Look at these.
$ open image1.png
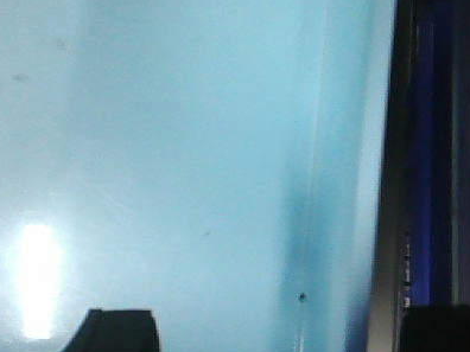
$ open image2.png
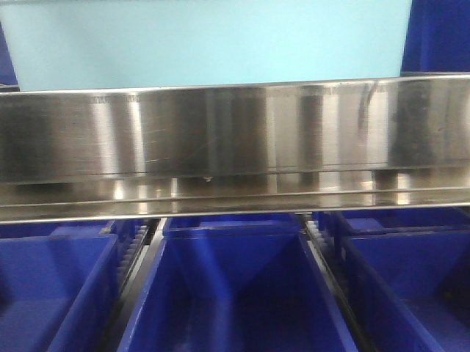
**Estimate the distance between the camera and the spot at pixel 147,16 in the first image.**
Somewhere near 0.231 m.

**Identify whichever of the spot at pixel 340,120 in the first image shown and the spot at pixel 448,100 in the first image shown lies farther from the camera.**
Farther: the spot at pixel 448,100 in the first image shown

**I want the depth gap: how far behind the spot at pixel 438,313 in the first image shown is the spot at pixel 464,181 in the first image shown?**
The gap is 0.152 m.

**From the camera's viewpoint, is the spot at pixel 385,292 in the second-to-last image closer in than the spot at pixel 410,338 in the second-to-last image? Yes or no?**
no

